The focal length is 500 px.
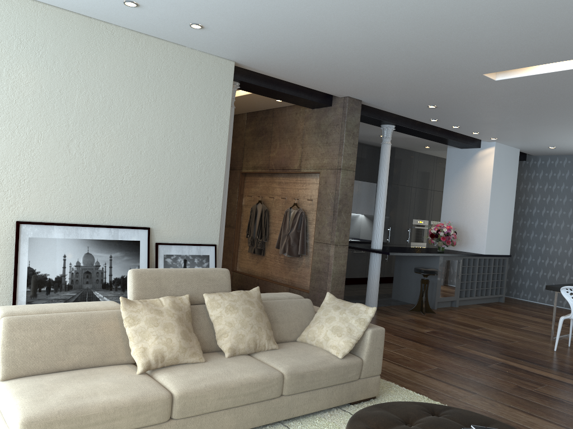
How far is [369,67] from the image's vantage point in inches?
205

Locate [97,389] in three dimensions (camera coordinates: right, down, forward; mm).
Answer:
(-1013, 936, 2655)

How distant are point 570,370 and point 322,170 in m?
3.74

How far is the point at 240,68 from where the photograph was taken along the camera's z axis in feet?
19.1

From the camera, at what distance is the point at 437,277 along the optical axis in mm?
8221

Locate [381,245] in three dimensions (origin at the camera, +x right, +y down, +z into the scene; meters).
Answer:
(1.49, 0.49, 7.80)

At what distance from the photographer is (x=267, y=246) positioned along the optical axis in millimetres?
7857

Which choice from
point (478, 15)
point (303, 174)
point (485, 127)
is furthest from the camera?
point (485, 127)

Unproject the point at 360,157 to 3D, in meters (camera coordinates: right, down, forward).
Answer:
(1.60, -1.22, 10.68)

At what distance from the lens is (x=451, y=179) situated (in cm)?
965

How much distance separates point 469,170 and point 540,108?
125 inches

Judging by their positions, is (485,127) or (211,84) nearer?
(211,84)

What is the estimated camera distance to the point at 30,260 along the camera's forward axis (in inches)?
165

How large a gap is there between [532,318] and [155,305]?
7.05 metres

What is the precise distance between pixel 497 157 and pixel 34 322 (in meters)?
8.33

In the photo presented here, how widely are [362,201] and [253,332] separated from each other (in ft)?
24.9

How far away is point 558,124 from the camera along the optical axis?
7.08 meters

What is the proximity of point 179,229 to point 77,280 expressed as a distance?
3.70 feet

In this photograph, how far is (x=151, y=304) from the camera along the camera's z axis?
326 centimetres

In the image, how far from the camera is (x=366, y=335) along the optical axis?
12.4 feet

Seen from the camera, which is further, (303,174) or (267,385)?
(303,174)

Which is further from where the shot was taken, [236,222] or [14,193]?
[236,222]

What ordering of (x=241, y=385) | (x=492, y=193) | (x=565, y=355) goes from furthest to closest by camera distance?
(x=492, y=193) → (x=565, y=355) → (x=241, y=385)
